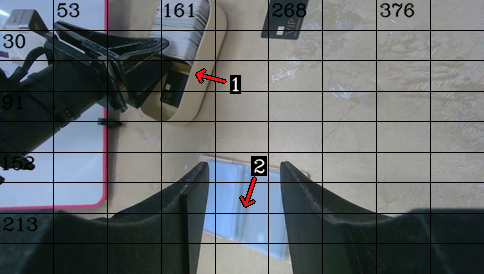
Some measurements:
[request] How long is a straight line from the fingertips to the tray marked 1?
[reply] 22.2 cm
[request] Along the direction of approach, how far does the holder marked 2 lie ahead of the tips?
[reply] 4.7 cm
